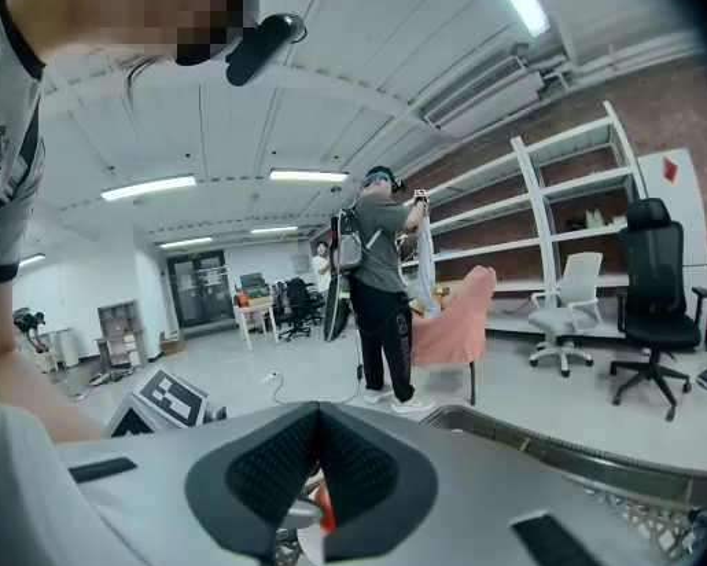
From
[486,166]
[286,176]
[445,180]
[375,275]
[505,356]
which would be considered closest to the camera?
[375,275]

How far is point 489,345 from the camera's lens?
5.967 ft

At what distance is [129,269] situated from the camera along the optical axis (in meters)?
2.344

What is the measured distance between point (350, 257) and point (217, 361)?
254.5cm

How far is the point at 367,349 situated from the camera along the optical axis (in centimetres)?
130.9

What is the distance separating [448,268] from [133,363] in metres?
5.015

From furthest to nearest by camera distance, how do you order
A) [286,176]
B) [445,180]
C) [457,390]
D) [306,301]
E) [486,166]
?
[306,301] > [445,180] > [286,176] > [486,166] > [457,390]

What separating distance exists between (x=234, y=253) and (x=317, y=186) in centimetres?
236.1

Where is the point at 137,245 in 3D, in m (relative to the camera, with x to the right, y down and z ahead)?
(-3.850, -0.774, 2.580)

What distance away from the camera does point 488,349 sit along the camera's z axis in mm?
1740

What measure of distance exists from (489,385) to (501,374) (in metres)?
0.179

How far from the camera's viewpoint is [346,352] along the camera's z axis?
7.760 feet

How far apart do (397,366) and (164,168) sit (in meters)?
3.078

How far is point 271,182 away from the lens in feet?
9.449

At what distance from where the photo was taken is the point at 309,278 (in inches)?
185.72

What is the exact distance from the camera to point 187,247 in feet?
12.109

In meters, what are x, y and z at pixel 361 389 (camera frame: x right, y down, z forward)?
(0.081, 0.825, 1.514)

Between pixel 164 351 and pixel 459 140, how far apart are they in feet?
18.822

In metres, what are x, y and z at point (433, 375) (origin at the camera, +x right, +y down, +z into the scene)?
(0.639, 0.712, 1.525)

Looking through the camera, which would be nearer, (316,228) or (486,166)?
(486,166)

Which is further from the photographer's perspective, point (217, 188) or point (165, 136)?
point (217, 188)

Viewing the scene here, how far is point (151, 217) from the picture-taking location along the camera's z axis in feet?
8.286

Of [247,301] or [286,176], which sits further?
[247,301]
